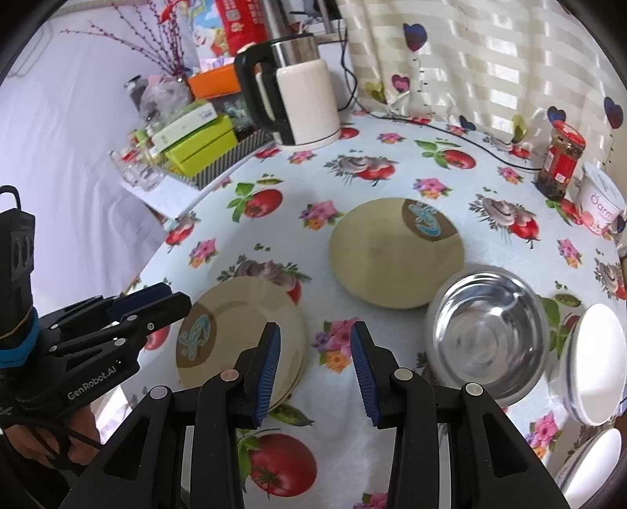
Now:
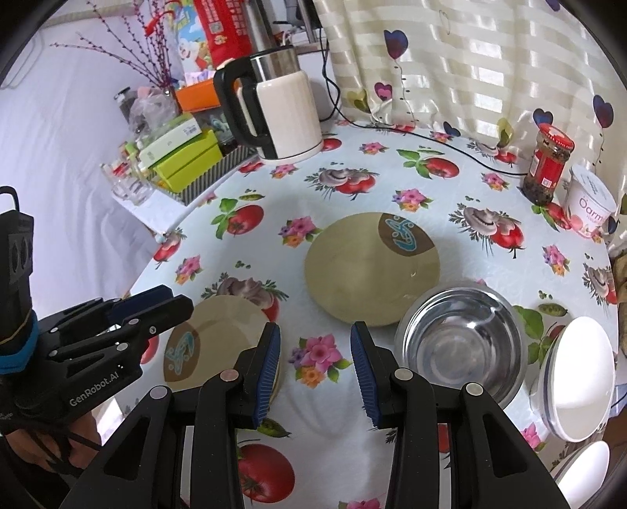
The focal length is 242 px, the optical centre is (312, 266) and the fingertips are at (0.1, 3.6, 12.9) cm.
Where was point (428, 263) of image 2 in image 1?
[452, 249]
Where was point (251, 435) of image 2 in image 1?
[270, 424]
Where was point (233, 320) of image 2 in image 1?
[252, 303]
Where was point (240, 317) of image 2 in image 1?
[260, 300]
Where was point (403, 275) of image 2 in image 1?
[428, 259]
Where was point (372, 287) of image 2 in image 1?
[398, 271]
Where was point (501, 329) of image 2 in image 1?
[523, 315]
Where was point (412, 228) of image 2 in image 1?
[435, 214]
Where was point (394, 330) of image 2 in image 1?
[423, 312]
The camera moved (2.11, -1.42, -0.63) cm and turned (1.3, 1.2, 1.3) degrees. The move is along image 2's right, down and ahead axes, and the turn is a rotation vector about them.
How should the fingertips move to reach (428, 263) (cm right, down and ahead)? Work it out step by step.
Match in image 1: (452, 249)
Lens distortion: too large to triangulate
Depth ≈ 23.8 cm
Right of the camera ≈ 12.5 cm
Down from the camera ≈ -0.3 cm
From the fingertips = (right, down, depth) − fingertips = (12.5, -0.3, 23.8) − (0.1, 3.6, 12.9) = (12.4, -3.9, 10.9) cm
Would the fingertips close on that exact spot? no
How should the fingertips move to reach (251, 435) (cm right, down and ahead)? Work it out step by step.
Match in image 1: (270, 424)
Lens distortion: too large to triangulate
Depth ≈ 19.0 cm
Right of the camera ≈ -6.0 cm
Down from the camera ≈ 16.6 cm
From the fingertips = (right, down, depth) − fingertips = (-6.0, 16.6, 19.0) − (0.1, 3.6, 12.9) = (-6.1, 13.0, 6.1) cm
Would the fingertips close on that exact spot? no
